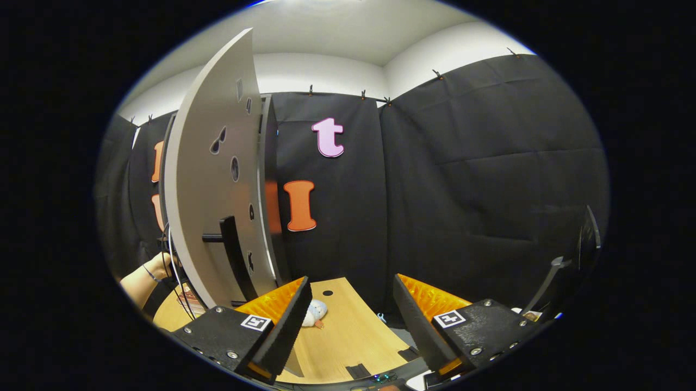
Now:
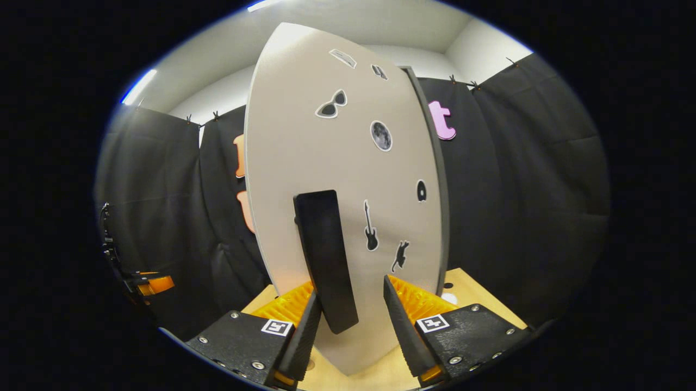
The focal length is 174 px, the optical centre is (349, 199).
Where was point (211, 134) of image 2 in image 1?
[142, 137]
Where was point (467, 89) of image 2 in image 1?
[374, 105]
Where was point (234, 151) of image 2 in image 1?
[153, 156]
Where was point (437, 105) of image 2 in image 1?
[331, 123]
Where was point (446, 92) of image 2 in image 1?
[348, 108]
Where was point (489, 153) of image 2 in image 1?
[376, 170]
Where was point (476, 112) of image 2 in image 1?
[374, 129]
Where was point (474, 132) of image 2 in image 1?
[365, 150]
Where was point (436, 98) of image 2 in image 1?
[333, 115]
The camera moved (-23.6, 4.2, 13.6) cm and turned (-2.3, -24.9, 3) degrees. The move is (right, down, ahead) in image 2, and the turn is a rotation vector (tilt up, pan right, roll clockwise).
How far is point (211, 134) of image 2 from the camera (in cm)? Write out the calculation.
In image 1: (142, 137)
Lens distortion: too large to triangulate
Estimated depth ≈ 89.2 cm
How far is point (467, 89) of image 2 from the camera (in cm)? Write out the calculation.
In image 1: (374, 105)
Lens distortion: too large to triangulate
Estimated depth ≈ 76.5 cm
